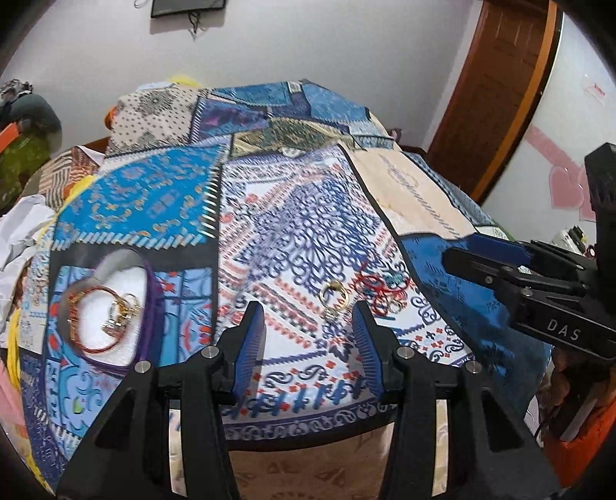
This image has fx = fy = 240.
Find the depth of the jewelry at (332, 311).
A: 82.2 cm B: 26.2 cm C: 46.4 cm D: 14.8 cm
D
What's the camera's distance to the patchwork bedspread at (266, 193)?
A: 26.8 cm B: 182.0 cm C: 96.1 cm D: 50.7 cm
A
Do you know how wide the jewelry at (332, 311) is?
1.9 cm
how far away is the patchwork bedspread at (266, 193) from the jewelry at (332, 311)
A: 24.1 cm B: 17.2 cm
B
